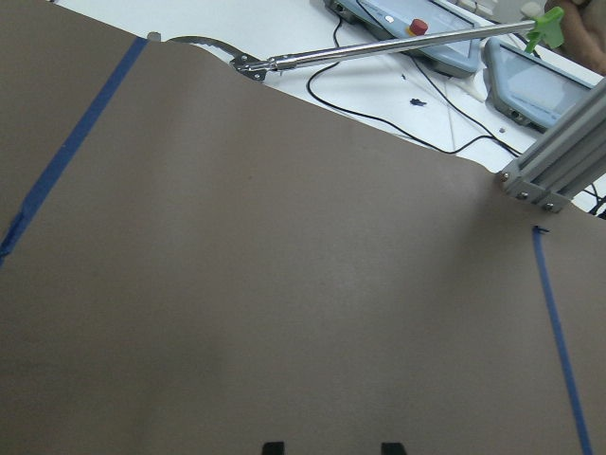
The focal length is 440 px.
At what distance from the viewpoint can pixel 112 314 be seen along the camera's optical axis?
9.61 inches

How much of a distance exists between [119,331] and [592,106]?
39.6 centimetres

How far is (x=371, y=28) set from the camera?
2.448 ft

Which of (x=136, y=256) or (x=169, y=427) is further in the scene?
(x=136, y=256)

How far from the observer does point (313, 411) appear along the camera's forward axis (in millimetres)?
252

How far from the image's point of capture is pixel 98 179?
0.288 m

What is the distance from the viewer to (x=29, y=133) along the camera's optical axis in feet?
0.951

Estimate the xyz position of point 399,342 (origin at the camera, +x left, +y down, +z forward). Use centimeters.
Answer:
(-6.4, 7.6, 29.7)

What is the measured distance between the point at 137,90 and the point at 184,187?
98 millimetres

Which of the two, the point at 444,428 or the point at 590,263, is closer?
the point at 444,428

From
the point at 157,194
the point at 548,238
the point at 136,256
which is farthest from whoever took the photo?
the point at 548,238

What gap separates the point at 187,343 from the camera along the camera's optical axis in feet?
0.819

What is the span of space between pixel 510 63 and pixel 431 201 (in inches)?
23.24

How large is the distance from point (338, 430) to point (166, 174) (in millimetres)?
201

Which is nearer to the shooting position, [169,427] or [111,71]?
[169,427]

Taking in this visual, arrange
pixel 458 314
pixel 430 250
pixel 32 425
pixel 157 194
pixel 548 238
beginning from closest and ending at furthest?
pixel 32 425 → pixel 157 194 → pixel 458 314 → pixel 430 250 → pixel 548 238

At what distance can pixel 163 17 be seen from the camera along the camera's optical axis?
582 millimetres

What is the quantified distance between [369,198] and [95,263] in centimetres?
21.5

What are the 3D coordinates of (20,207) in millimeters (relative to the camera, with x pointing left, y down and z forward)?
(167, -14, 260)

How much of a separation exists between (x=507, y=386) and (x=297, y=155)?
0.770 ft

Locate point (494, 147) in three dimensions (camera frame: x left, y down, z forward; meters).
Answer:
(-0.304, -0.131, 0.700)

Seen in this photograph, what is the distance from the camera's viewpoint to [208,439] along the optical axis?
227mm

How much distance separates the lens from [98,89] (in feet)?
1.088
